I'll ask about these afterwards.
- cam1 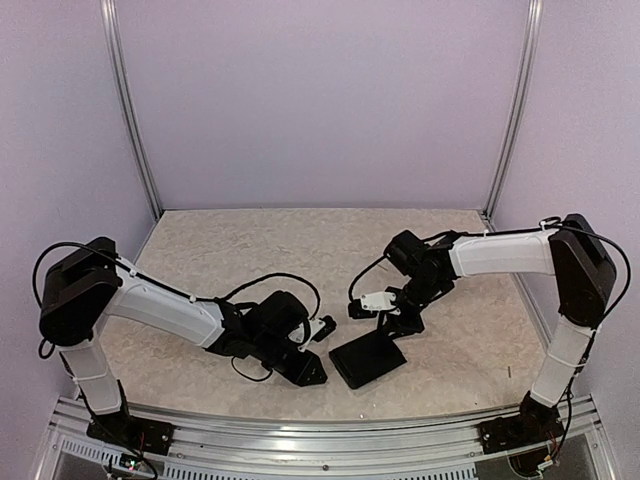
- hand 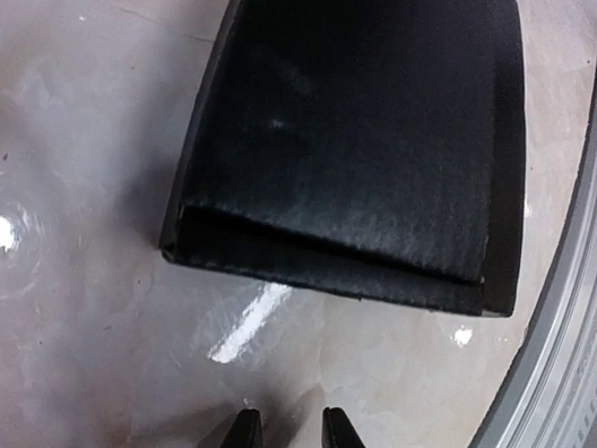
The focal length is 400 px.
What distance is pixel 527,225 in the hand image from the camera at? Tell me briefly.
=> Approximately 16.5cm.
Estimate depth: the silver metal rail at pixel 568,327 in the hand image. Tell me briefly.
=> Maybe 18.6cm.
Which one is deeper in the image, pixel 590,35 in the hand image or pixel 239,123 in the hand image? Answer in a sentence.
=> It's pixel 590,35 in the hand image.
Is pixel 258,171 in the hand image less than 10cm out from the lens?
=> Yes.
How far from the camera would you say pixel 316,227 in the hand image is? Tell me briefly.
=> Roughly 7.5cm.
